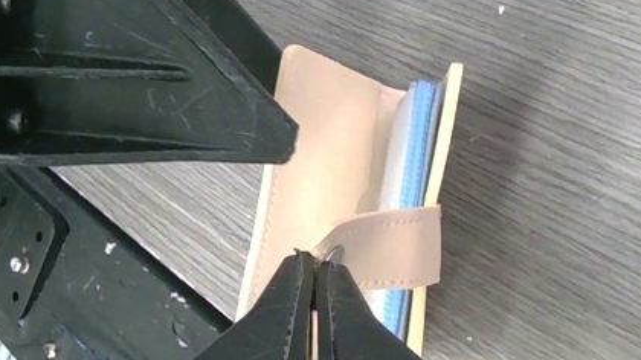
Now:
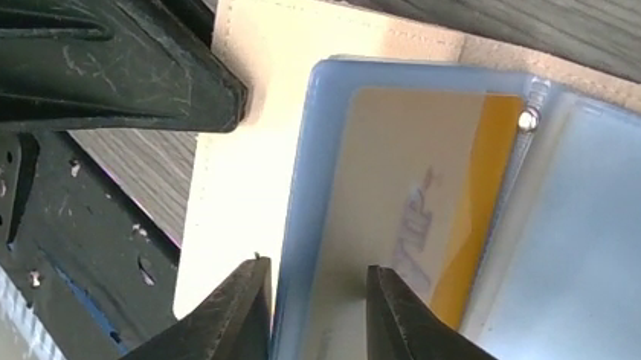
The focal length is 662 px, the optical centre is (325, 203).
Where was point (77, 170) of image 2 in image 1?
[112, 247]
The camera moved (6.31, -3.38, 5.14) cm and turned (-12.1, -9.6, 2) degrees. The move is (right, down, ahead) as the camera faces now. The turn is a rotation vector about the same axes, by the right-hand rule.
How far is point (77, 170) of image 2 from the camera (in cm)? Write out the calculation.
Same point in image 1: (112, 247)
Lens distortion: small
Corrected for the turn = (112, 247) rotated by (12.1, 9.6, -2) degrees = (228, 112)
Parallax in x = 228 − 77 = 151 px
Pixels from centre = 228 − 325 = -97 px
Depth = (focal length × move right − pixels from centre × move ahead) ÷ parallax = (662 × 6.31 − (-97) × 5.14) ÷ 151 = (4177.22 − (-498.58)) ÷ 151 = 4675.8 ÷ 151 = 31.0 cm
